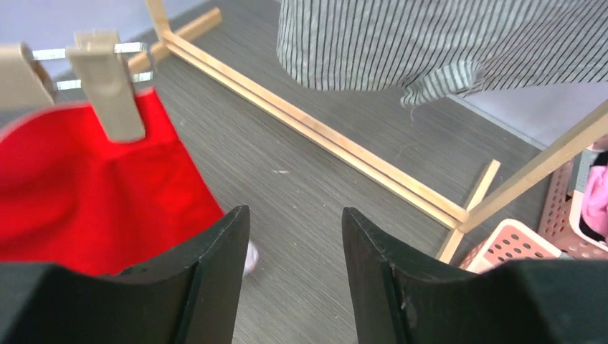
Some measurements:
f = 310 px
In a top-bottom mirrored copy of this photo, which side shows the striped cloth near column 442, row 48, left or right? Right.
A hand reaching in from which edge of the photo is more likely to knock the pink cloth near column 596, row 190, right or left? Right.
